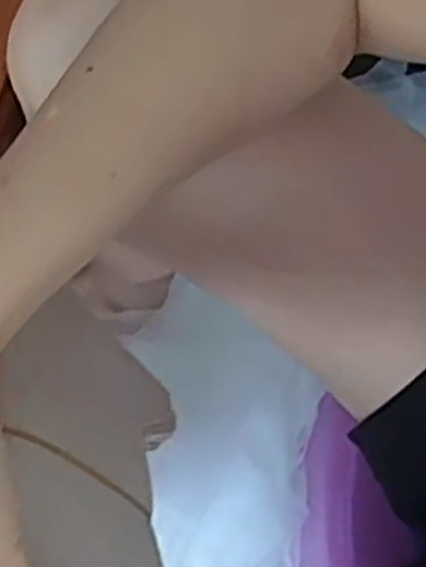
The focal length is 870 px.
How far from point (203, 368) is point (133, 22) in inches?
16.89

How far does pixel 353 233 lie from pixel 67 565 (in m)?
0.202

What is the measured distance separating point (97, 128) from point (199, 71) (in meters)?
0.043

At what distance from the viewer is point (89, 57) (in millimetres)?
283

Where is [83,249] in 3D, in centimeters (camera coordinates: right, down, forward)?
(-4.0, -1.1, 27.0)

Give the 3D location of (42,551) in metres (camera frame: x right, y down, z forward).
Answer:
(-0.048, 0.074, 0.253)

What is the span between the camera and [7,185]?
262 millimetres

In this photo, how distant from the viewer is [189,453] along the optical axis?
2.316ft

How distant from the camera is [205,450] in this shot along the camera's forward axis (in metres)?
0.707

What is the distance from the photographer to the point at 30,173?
26.4 centimetres

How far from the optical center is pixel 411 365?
0.457 m

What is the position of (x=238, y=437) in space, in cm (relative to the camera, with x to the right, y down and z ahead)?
(1.9, 11.8, 70.6)

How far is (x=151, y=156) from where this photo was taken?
0.281 m

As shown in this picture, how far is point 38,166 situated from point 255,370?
443mm

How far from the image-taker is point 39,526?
0.855 feet

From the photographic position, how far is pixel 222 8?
29.6 centimetres

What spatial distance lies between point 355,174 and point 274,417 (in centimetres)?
35.9
